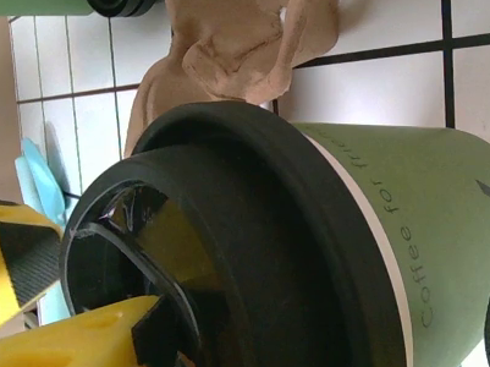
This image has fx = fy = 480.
Operator: A curtain is raised over the photo from its bottom edge. Which of the brown cardboard cup carrier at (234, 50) or the black lid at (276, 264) gets covered first?
Robot: the black lid
Operator: Suppose both were swapped for identical balls at the same spots. Which ball would appear tinier, the brown cardboard cup carrier or the black lid?
Robot: the brown cardboard cup carrier
Operator: Suppose a haze effect is added that grows stronger toward the top of the picture; which of the black lid or the brown cardboard cup carrier looks hazier?
Robot: the brown cardboard cup carrier
Operator: Were both items moved onto the same ray from the camera without changing their distances, which would be the occluder, the black lid or the brown cardboard cup carrier?
Robot: the black lid
